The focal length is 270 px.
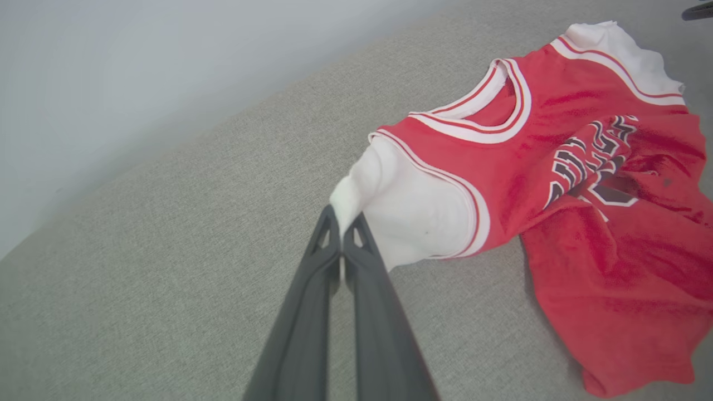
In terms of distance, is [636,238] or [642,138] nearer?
[636,238]

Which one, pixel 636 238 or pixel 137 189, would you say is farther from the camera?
pixel 137 189

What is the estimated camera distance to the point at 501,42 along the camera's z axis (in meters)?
0.337

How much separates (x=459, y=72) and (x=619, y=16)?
0.264 meters

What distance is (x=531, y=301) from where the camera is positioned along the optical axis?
0.214 m

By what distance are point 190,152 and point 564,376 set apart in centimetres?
41.0

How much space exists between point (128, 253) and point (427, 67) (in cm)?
38.0

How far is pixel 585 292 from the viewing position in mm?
195

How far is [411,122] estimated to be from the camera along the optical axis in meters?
0.271

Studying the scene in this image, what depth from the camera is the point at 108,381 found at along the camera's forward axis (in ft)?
0.693

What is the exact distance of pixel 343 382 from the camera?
0.648 ft

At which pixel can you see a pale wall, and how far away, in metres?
[111,67], 0.334 metres

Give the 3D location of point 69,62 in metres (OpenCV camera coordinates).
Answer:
(-0.341, -0.156, 0.304)

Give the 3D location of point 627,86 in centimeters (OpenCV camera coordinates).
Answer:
(29.3, -11.5, 27.7)

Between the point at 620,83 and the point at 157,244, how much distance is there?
0.506 meters

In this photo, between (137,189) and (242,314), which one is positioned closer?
(242,314)

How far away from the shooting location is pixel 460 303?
0.215 m

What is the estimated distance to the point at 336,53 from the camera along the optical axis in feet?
1.689
